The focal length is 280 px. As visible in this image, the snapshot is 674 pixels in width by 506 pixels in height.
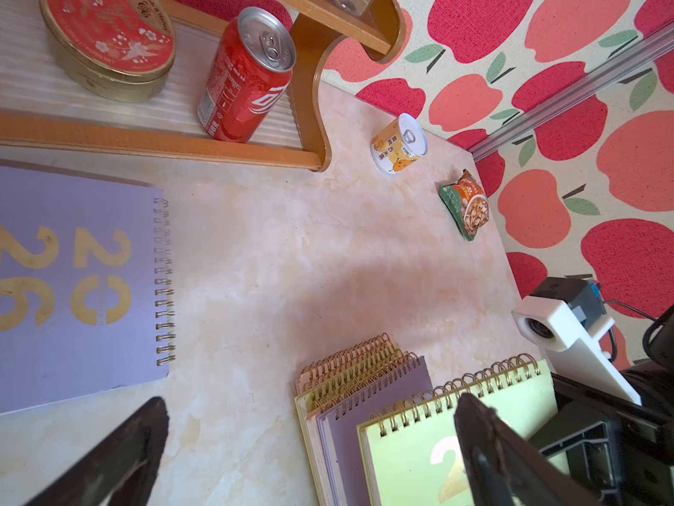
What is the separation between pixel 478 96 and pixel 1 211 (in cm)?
78.9

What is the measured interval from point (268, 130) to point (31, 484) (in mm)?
357

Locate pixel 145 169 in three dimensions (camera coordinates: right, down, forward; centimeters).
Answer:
(-18.0, -7.3, 24.5)

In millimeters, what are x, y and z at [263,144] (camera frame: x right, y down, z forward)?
(-93, -127, 344)

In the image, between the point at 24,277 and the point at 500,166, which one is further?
the point at 500,166

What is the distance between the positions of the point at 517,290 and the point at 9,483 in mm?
828

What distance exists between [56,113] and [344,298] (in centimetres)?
32.7

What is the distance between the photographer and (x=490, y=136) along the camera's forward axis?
814 mm

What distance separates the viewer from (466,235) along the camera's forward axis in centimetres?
60.9

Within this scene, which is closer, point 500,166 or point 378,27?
point 378,27

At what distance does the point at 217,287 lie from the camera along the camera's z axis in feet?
0.849

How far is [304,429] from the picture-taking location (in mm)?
255

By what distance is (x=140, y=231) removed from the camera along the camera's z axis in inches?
8.54

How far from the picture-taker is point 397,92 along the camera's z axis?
58.8 cm

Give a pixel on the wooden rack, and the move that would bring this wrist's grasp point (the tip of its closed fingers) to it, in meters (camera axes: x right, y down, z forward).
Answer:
(104, 136), offset (-0.179, -0.138, 0.113)

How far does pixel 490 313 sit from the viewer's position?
591mm

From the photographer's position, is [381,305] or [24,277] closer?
[24,277]

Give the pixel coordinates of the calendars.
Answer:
(380, 407)

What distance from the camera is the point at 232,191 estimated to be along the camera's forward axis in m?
0.299
